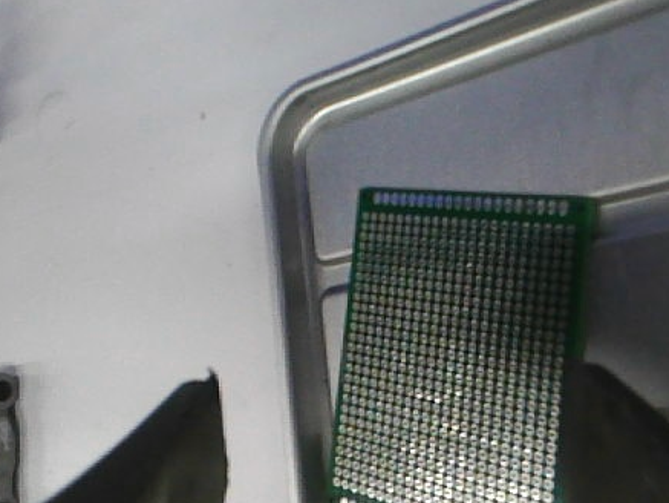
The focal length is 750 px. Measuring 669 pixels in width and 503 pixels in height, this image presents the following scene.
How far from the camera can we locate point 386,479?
0.181 meters

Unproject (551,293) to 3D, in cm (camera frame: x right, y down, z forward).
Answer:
(4.6, 0.9, 16.0)

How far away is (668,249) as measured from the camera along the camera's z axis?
14.8 centimetres

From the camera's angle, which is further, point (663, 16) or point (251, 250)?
point (251, 250)

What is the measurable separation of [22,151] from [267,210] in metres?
0.134

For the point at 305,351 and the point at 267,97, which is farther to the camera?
the point at 267,97

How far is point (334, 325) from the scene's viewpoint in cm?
19.5

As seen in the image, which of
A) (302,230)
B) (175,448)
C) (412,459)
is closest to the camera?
(175,448)

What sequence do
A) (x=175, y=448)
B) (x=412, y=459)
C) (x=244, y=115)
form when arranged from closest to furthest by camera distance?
(x=175, y=448)
(x=412, y=459)
(x=244, y=115)

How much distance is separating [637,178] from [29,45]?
23.4 cm

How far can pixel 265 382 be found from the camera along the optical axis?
8.27 inches

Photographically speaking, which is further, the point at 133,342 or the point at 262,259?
the point at 133,342

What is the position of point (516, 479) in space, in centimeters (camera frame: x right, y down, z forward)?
(3.9, 4.9, 16.2)

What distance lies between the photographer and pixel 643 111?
15.2cm

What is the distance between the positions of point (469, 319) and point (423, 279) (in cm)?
1.5

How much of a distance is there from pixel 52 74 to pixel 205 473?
216 millimetres

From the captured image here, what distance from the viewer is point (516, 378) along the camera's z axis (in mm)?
163

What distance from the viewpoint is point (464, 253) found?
173mm

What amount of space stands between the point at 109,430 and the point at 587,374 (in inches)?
7.06

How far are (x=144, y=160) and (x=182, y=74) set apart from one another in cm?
3.1

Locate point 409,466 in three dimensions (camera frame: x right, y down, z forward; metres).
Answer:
(0.018, 0.050, 0.178)

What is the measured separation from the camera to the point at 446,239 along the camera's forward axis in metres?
0.176

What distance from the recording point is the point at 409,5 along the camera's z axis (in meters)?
0.191
